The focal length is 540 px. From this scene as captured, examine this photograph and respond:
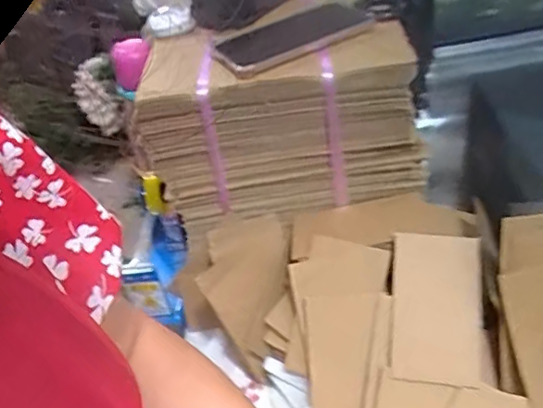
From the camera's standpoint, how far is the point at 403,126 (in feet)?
1.93

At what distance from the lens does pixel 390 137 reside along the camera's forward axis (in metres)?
0.61

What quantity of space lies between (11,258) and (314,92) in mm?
366

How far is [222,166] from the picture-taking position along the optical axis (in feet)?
1.92

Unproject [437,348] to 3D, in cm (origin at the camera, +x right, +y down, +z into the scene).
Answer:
(15.8, 13.7, 51.0)

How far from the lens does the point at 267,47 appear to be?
0.77 metres

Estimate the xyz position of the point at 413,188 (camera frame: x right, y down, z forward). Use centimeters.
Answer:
(16.9, -1.8, 63.9)

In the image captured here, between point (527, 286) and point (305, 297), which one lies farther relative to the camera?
point (305, 297)

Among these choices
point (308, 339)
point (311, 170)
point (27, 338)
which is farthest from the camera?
point (311, 170)

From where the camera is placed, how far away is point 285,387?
1.849ft

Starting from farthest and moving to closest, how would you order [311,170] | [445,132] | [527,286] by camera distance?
[445,132] → [311,170] → [527,286]

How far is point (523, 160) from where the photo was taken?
0.55 meters

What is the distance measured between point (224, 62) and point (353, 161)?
196 mm

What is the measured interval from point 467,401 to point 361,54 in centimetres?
37.3

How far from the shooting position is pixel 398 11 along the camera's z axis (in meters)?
0.62

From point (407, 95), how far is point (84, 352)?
41.8 centimetres

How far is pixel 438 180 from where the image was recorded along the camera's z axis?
741mm

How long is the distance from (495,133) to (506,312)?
19.2 centimetres

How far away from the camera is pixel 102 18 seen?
0.71 m

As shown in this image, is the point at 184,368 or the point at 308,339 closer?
the point at 184,368

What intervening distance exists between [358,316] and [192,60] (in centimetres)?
32.3

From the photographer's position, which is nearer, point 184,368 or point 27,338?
point 27,338

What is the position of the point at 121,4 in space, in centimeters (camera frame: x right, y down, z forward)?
(-19.1, -25.5, 68.6)
